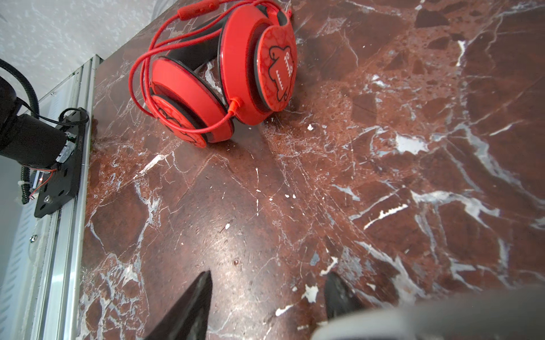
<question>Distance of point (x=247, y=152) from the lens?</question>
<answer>0.196 m</answer>
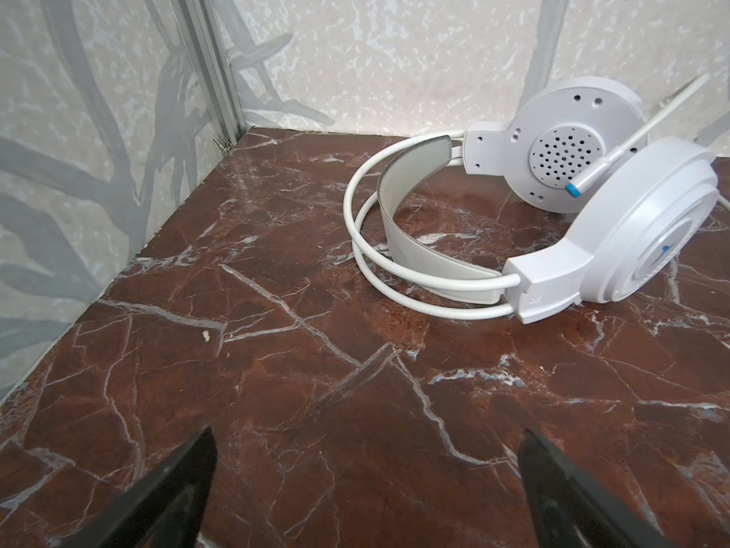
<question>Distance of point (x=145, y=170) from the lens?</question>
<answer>0.330 m</answer>
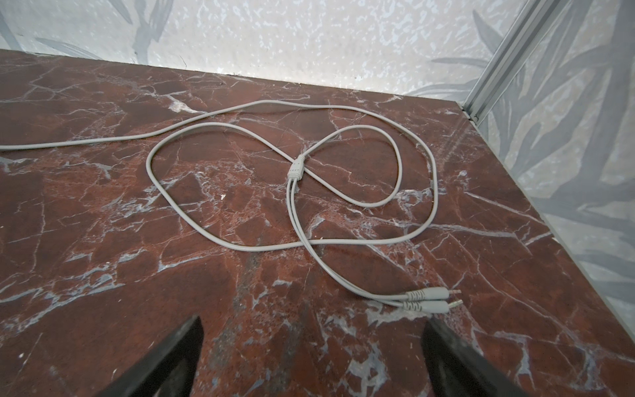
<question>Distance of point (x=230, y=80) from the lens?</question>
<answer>0.354 m</answer>
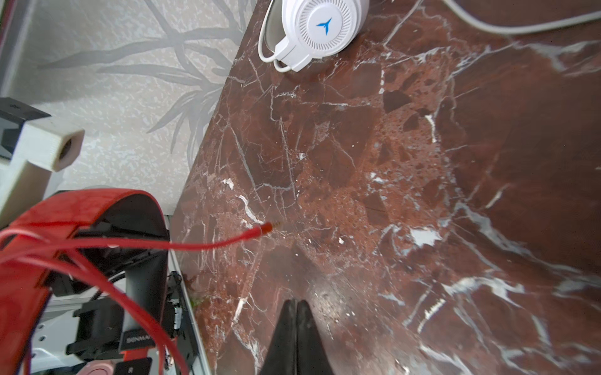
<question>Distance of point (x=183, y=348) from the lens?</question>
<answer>0.381 m</answer>
